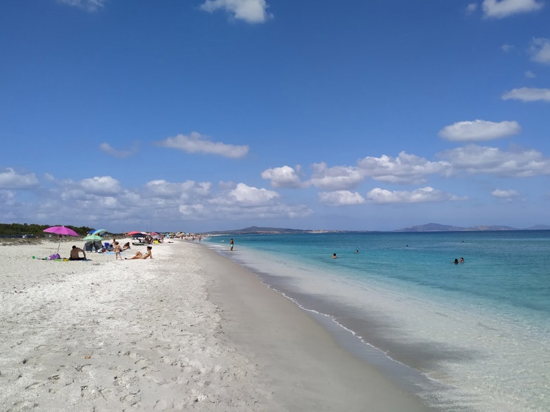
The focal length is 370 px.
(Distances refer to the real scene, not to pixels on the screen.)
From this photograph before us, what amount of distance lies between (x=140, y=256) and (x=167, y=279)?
41.8 feet

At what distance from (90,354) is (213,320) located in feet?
12.7

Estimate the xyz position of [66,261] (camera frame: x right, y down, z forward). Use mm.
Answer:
(-12970, 3482, 23228)

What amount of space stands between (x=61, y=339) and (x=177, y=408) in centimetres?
362

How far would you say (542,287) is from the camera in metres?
18.7

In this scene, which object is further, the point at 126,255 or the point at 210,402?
the point at 126,255

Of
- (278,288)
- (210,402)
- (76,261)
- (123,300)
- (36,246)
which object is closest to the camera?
(210,402)

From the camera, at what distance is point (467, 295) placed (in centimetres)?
1663

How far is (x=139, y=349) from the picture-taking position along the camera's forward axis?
22.8 ft

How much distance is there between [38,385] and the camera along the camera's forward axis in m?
5.06

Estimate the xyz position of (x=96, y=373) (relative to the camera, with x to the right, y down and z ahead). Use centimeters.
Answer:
(-269, 255, 563)

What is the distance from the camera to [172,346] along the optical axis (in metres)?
7.33

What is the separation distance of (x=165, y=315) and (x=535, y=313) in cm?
1221

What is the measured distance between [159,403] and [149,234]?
243 feet

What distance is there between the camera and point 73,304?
1036 centimetres

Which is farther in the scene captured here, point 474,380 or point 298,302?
point 298,302

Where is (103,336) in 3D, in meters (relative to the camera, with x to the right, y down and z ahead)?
(-3.51, 2.67, 7.62)

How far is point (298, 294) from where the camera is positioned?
650 inches

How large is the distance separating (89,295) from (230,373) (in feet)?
25.1

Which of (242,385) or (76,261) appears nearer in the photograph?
(242,385)

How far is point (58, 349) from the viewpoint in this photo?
21.5 ft

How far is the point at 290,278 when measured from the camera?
22.7 metres

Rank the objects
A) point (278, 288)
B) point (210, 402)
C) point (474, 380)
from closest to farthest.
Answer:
point (210, 402) < point (474, 380) < point (278, 288)
